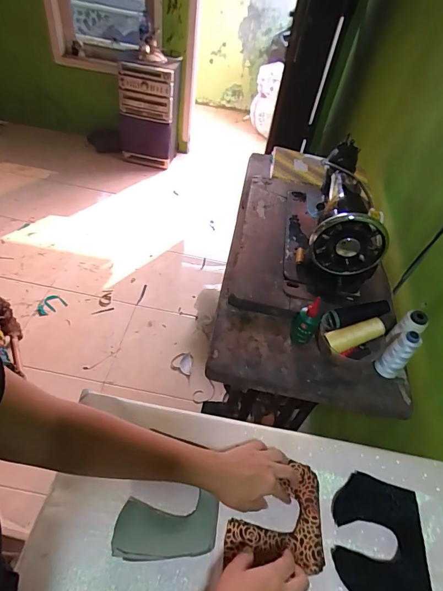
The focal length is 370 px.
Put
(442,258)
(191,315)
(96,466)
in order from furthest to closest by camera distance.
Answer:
1. (191,315)
2. (442,258)
3. (96,466)

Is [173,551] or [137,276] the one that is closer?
[173,551]

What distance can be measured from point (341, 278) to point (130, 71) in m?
2.048

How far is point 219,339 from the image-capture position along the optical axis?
722 millimetres

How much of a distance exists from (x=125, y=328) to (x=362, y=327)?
1149 millimetres

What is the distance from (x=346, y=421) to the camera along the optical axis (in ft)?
3.342

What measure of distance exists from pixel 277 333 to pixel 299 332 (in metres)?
0.049

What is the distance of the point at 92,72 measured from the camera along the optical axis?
95.62 inches

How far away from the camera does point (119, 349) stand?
155.4 cm

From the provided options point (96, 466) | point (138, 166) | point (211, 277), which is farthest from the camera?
point (138, 166)

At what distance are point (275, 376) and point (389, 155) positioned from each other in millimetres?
881

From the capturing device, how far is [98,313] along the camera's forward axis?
5.476 feet

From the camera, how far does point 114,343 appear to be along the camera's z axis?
5.131 ft

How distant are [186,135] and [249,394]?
203.3 centimetres

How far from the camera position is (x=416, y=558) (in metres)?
0.501

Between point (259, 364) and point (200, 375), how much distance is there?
2.724 ft

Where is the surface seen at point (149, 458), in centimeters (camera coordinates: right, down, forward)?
(-8.3, 18.8, 42.7)

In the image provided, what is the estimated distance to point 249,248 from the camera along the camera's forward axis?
89.1 cm

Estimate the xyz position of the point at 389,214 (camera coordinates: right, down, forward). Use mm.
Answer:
(479, -231, 1053)

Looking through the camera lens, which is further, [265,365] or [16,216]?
[16,216]

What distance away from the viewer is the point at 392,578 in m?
0.481

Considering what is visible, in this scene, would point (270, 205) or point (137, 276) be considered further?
point (137, 276)

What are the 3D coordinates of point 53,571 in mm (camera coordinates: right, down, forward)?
(-208, 343, 460)
